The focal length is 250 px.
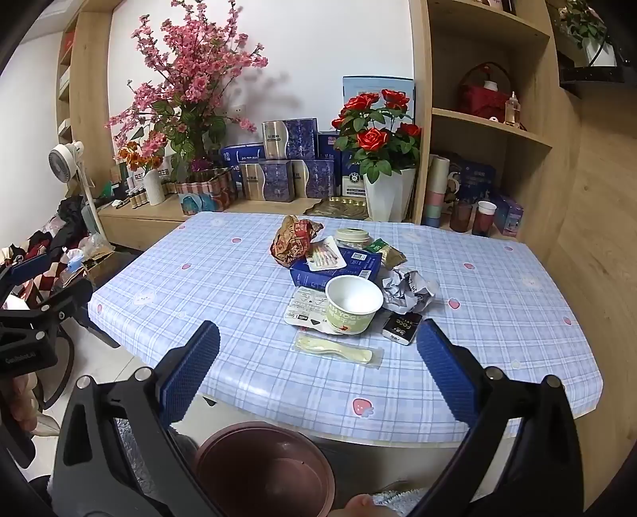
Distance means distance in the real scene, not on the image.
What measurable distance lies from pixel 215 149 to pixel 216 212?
368 mm

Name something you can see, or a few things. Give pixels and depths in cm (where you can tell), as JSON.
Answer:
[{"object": "brown bin", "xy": [265, 471]}, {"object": "crumpled red-brown wrapper", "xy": [295, 239], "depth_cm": 49.0}, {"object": "wrapped plastic spoon", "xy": [337, 351], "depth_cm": 33.8}, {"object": "blue carton", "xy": [339, 271]}, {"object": "white pot", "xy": [387, 197], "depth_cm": 70.1}, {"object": "small black pack", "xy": [403, 327], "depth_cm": 36.3}]

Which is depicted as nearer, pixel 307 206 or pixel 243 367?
pixel 243 367

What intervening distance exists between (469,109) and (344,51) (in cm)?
54.9

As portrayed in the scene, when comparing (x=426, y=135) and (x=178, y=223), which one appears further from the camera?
(x=178, y=223)

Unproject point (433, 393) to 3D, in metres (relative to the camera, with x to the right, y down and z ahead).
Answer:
(0.159, 0.192, 0.275)

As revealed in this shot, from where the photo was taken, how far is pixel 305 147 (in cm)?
86.6

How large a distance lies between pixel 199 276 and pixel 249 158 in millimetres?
704

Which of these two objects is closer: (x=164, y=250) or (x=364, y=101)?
(x=364, y=101)

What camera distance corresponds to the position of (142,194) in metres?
1.127

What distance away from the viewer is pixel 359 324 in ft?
1.105

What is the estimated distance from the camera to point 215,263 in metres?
0.563

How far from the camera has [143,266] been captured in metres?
0.558

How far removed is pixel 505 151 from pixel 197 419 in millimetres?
1549

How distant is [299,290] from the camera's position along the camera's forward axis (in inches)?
17.22

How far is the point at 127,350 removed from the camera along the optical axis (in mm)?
363

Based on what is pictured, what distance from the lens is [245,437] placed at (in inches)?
14.88

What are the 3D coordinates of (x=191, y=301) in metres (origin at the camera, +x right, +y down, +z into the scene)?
(-0.259, 0.095, 0.446)
